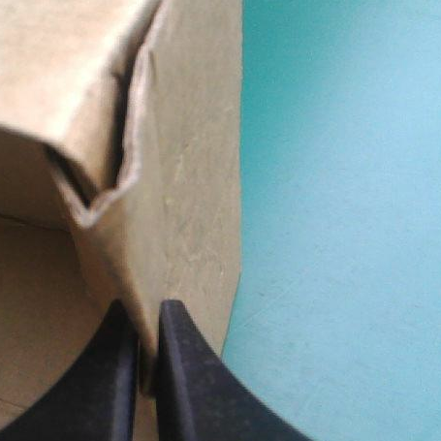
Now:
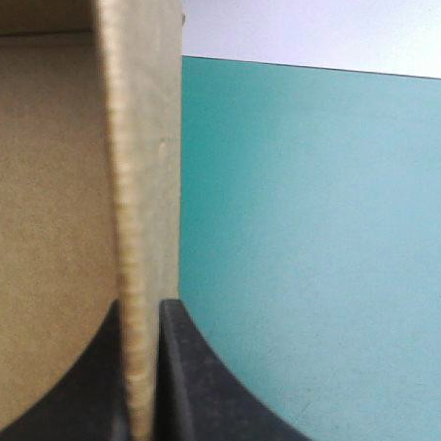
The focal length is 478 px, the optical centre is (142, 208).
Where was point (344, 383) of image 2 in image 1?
[320, 289]
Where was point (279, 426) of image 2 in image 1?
on the gripper
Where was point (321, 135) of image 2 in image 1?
[346, 21]
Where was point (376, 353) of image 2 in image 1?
[372, 260]
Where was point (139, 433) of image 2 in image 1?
moved
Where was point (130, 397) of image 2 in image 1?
on the gripper
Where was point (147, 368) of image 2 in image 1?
moved
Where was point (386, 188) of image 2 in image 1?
[418, 82]
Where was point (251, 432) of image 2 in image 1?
on the gripper
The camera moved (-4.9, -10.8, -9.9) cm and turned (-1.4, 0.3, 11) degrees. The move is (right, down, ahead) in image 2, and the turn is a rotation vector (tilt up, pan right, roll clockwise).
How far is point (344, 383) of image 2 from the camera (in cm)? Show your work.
Match in image 1: (320, 289)
Lens distortion: small
Without the rotation = (320, 289) rotated by (1.4, -0.3, -11) degrees = (328, 242)
Parallax in y = 242 - 383 = -141 px
Pixels from centre = 242 - 208 = 34 px
Depth = (focal length × move down - pixels from centre × move ahead) / parallax = (478 × (-10.8) - 34 × (-9.9)) / (-141) = (-5162.4 - (-336.6)) / (-141) = -4825.8 / (-141) = 34.2 cm
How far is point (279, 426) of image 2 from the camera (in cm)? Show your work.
Match in image 1: it moves with the camera, so can't triangulate
Depth ≈ 6.9 cm
